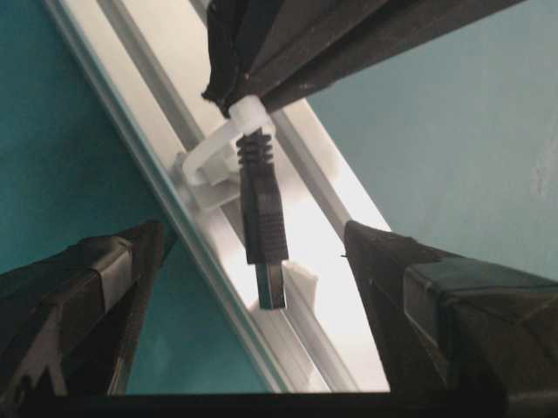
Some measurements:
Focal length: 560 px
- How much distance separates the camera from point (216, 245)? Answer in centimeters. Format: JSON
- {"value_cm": 17.1}
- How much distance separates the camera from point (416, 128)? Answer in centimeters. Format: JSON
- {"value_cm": 23.5}
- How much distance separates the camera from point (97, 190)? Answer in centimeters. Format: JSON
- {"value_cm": 19.9}
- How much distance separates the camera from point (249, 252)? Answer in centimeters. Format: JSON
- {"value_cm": 13.7}
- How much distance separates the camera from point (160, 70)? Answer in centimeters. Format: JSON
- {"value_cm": 18.7}
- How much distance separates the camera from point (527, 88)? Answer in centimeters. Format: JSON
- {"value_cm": 25.5}
